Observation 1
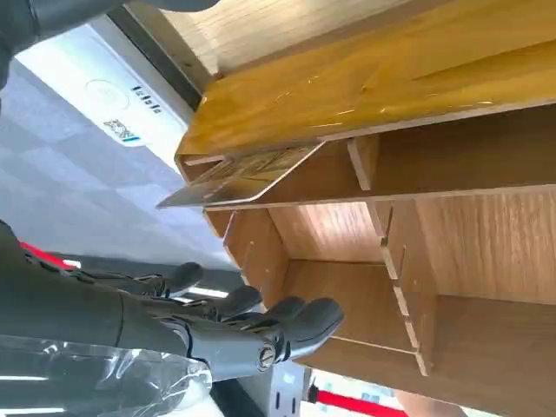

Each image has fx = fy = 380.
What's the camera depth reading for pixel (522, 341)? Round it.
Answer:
21 centimetres
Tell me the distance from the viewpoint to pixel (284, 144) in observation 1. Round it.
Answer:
16 centimetres
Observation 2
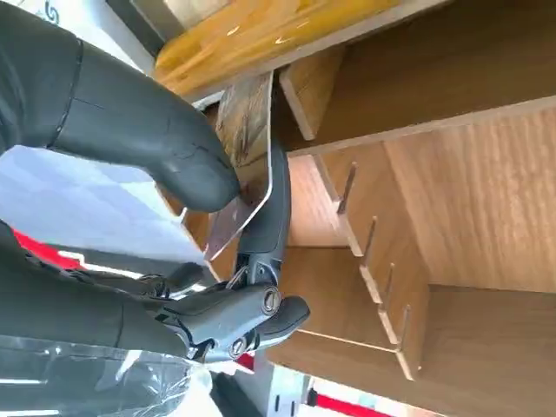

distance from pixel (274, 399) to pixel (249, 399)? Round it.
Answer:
8 centimetres
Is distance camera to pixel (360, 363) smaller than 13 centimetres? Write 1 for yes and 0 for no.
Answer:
0
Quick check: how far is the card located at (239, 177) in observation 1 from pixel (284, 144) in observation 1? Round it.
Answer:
3 centimetres
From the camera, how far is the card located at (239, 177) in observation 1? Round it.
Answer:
15 centimetres
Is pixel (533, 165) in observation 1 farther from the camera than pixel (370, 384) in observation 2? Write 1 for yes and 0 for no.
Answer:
0
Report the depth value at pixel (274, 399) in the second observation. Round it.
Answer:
118 centimetres
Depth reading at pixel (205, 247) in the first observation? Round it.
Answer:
315 centimetres
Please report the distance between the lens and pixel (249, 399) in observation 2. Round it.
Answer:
119 centimetres
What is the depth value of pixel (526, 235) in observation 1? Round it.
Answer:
19 centimetres
